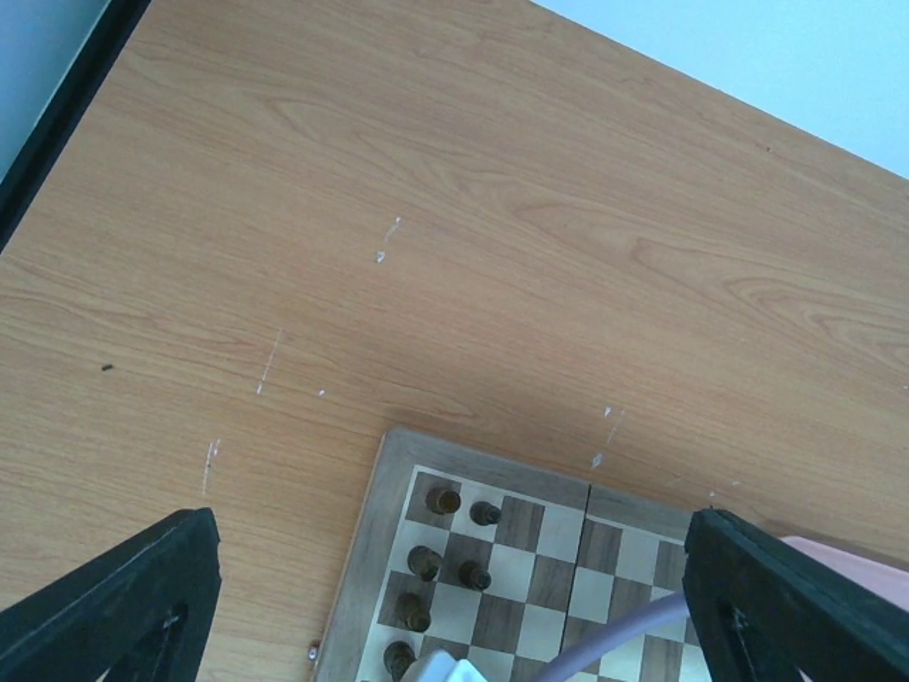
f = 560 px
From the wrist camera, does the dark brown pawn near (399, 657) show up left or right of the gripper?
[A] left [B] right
A
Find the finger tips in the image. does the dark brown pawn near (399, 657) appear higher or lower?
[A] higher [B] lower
B
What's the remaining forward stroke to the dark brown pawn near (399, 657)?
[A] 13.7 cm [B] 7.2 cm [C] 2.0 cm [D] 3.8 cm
A
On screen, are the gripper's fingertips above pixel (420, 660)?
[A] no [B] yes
B
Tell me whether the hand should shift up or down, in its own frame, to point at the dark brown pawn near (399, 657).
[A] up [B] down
B
